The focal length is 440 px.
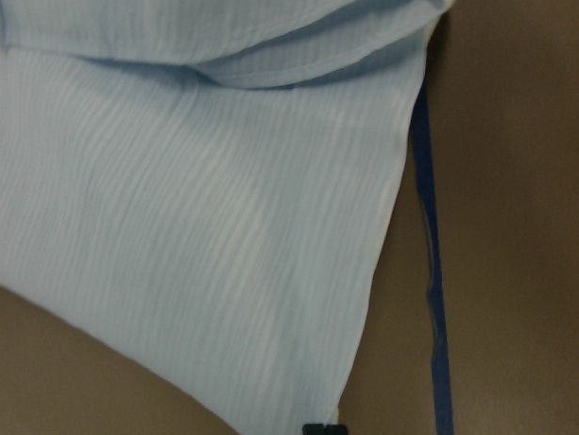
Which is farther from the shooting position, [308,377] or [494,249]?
[494,249]

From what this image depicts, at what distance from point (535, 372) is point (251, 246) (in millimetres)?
156

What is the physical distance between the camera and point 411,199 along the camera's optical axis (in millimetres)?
227

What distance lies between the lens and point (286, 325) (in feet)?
0.668

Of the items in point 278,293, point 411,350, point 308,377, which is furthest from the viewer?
point 411,350

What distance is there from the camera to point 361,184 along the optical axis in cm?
22.0

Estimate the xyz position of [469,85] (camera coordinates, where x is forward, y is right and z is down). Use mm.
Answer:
(221, 91, -67)

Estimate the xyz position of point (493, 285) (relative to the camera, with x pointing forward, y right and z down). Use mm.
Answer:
(223, 104, 34)

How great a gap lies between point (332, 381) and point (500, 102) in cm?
15.8

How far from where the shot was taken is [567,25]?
21.2cm

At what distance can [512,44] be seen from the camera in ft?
0.712

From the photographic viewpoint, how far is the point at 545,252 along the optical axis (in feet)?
0.715

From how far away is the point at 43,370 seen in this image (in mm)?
266

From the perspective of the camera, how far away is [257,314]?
8.28 inches

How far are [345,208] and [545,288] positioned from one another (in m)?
0.107

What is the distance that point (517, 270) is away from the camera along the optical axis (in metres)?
0.221

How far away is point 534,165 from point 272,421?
17.5 centimetres

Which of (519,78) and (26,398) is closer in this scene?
(519,78)

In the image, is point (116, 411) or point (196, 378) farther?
point (116, 411)

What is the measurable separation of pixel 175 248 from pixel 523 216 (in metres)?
0.180

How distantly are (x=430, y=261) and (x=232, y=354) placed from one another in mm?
111

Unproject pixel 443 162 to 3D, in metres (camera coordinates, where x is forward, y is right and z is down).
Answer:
(0.226, 0.079, -0.029)

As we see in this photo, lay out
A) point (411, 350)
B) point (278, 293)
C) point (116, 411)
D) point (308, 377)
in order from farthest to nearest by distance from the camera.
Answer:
point (116, 411), point (411, 350), point (278, 293), point (308, 377)
